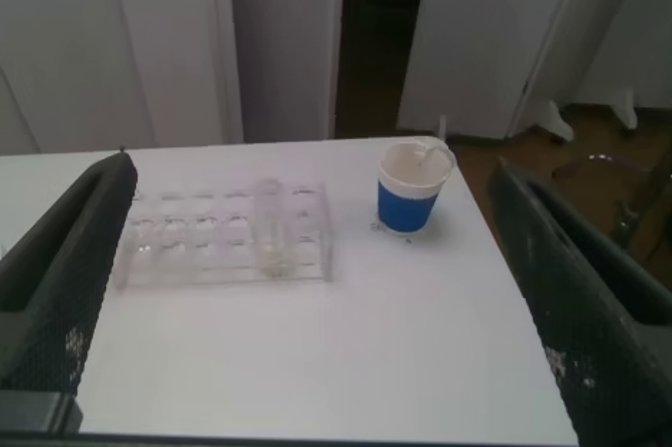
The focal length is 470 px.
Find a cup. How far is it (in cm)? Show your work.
Location: (417, 162)
Edge pixels: (379, 166), (436, 195)
Size in pixels = √((436 - 379)² + (195 - 166)²) = 64 px
Physical size ≈ 6.7 cm
Distance from the camera = focal length × physical size / size in pixels = 470 × 6.7 / 64 = 49.2 cm
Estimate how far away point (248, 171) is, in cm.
64.4
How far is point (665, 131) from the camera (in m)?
1.735
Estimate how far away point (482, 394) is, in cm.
41.5
